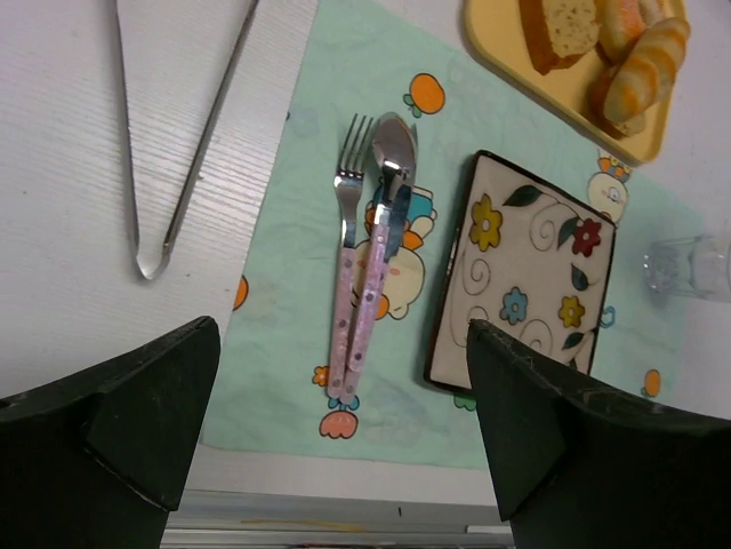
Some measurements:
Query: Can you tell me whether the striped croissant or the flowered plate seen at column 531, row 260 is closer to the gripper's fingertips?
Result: the flowered plate
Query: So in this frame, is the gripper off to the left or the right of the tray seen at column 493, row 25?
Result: left
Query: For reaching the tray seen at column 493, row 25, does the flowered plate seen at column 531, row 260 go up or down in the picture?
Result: up
